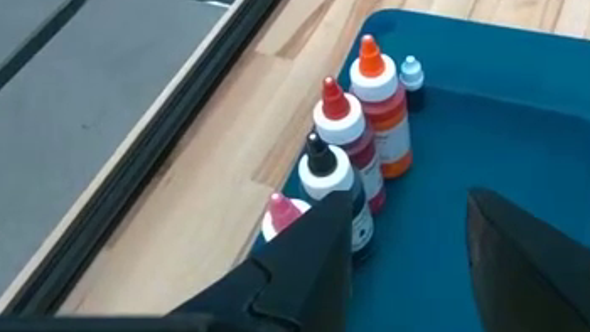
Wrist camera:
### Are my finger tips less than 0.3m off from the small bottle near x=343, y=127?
Yep

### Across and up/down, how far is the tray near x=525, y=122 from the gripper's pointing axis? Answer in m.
0.109 to the right / 0.083 down

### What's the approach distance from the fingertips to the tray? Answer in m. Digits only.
0.284

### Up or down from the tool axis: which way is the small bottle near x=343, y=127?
down

